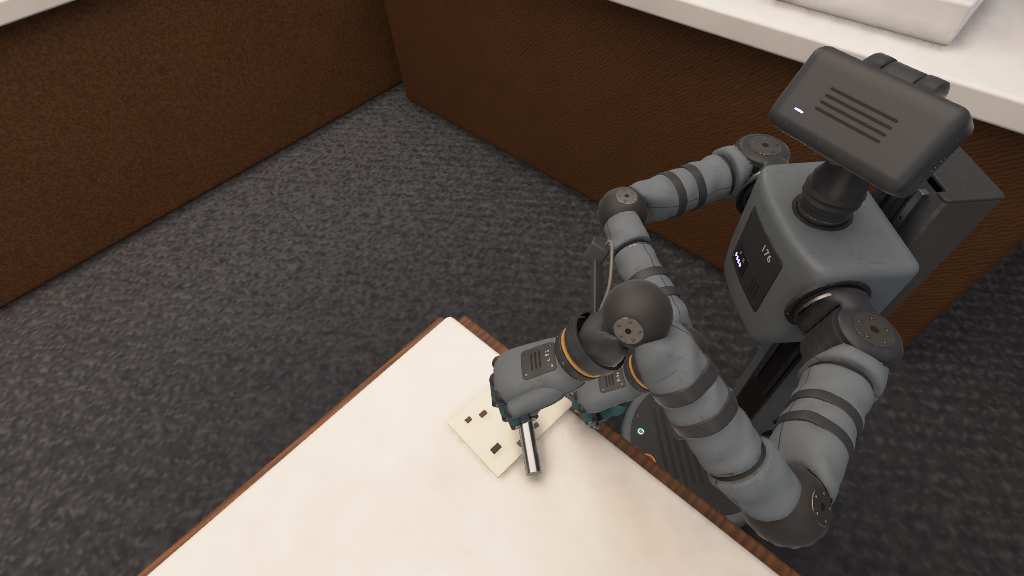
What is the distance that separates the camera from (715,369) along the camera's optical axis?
17.86 inches

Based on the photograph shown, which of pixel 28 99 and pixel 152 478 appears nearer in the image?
pixel 152 478

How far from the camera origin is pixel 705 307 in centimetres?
200.7

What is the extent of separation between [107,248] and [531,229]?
6.490ft

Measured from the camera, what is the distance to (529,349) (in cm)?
53.6

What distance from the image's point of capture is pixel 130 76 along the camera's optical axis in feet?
6.81

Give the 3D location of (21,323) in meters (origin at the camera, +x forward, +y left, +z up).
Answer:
(2.128, 2.063, -0.149)

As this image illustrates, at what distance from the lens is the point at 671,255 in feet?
7.15

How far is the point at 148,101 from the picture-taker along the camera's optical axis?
85.38 inches

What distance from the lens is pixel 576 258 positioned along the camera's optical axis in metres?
2.19

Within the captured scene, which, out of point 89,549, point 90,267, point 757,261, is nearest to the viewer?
point 757,261

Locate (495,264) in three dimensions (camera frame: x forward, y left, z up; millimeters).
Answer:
(2197, 72, 102)

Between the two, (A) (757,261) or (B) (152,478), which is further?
(B) (152,478)

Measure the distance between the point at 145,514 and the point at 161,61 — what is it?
70.07 inches

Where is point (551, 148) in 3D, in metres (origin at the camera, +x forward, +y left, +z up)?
(2.359, -0.184, 0.651)

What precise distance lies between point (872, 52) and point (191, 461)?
7.634 ft

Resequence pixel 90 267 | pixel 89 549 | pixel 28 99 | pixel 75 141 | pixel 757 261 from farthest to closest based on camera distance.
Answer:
pixel 90 267, pixel 75 141, pixel 28 99, pixel 89 549, pixel 757 261

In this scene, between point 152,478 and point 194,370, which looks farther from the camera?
point 194,370

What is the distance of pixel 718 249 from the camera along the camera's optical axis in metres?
2.03

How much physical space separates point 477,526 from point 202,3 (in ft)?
7.94

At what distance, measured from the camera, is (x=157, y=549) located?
1563 mm

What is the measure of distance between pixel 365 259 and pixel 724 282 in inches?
60.55

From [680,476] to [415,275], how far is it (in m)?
1.31
